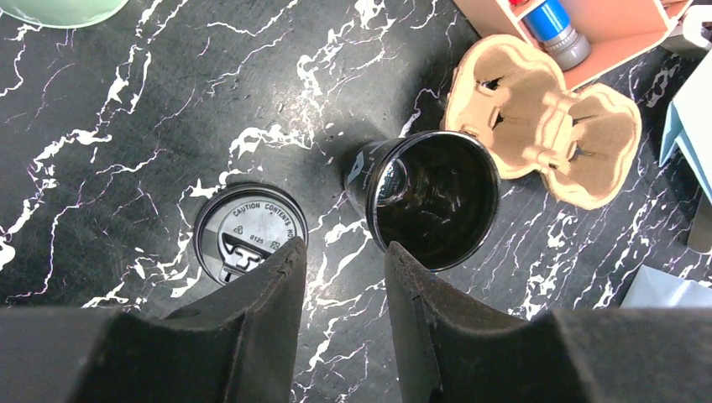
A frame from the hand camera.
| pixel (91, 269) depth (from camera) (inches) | 10.4 |
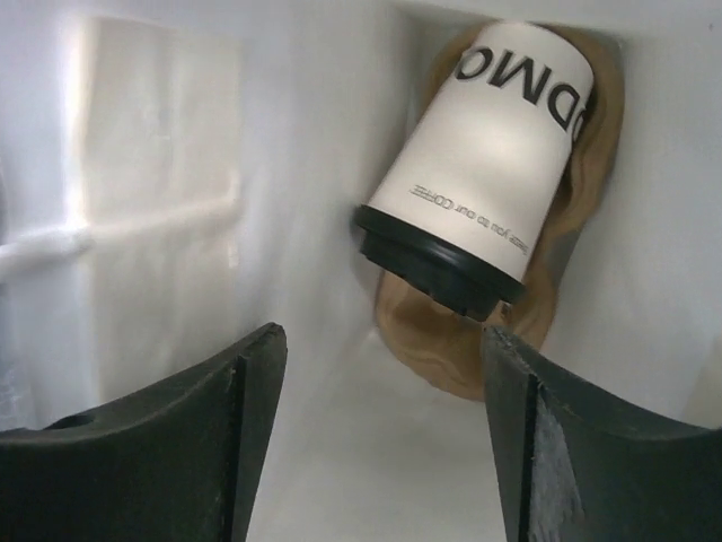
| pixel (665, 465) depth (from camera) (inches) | 1.9 |
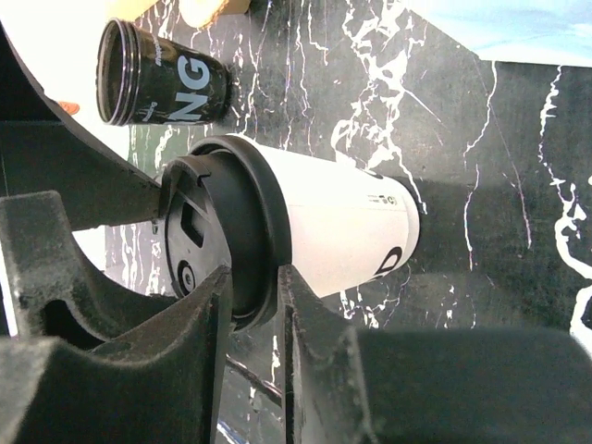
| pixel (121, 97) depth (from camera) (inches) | 12.3 |
